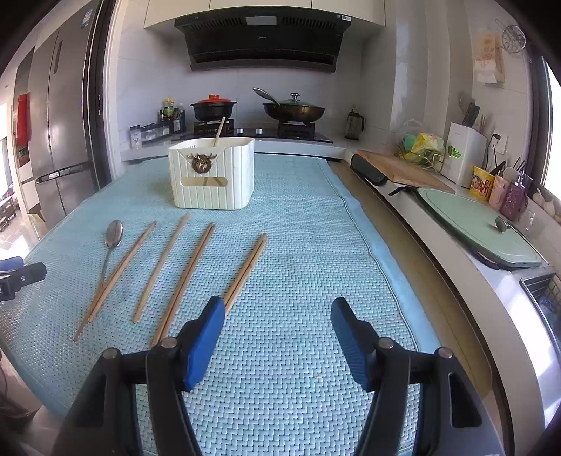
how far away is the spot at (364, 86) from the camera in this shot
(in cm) The spot at (364, 86) sits about 96.5 cm away.
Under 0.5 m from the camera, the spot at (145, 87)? no
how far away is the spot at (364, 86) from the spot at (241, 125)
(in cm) Best guess: 81.8 cm.
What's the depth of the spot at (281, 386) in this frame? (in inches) I'd say 6.0 in.
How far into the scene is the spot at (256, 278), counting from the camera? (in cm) Estimated at 26.3 cm.
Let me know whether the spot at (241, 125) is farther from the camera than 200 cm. no
